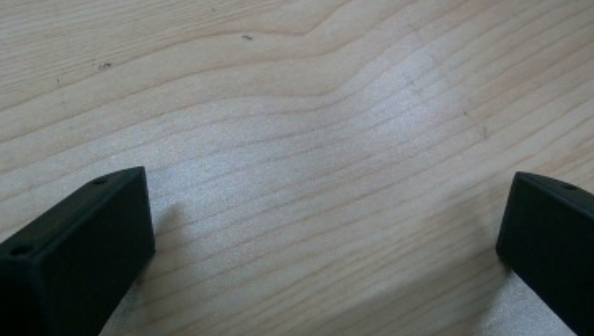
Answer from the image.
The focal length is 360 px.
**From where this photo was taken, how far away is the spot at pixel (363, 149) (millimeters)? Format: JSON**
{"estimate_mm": 106}

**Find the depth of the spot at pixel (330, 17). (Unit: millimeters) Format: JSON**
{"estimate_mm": 124}

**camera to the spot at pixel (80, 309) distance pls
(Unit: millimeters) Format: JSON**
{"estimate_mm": 60}

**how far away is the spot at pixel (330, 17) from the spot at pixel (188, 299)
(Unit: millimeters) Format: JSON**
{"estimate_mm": 101}

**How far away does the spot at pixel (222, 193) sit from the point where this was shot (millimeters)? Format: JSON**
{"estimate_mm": 100}

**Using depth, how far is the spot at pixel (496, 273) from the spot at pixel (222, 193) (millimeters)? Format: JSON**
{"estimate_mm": 77}

